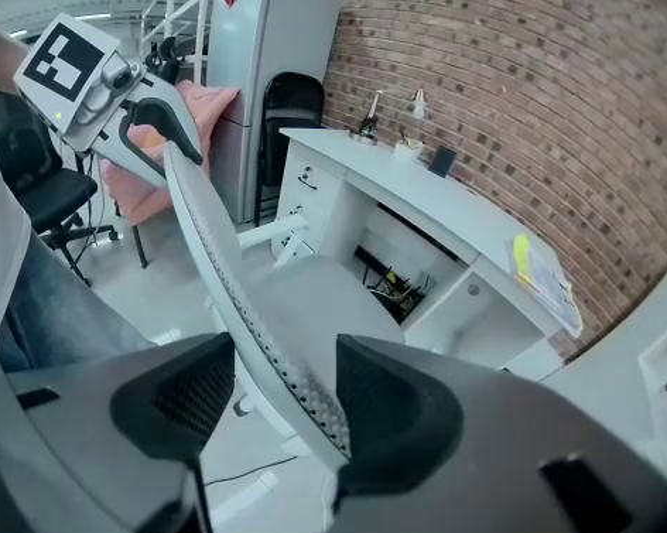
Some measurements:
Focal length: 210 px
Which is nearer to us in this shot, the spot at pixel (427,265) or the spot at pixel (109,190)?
The spot at pixel (109,190).
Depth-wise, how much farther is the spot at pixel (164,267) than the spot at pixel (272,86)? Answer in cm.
Roughly 14.8 cm.
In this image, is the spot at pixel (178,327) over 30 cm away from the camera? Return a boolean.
True
